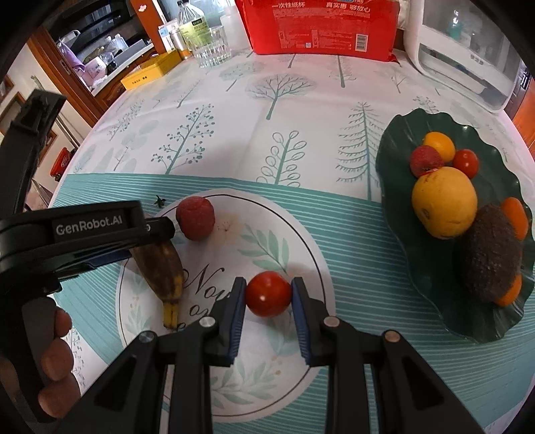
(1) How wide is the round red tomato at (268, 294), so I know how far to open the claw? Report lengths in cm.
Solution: 2.6
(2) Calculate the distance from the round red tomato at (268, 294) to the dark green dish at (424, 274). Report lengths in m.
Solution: 0.103
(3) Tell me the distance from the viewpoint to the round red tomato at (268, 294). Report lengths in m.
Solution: 0.106
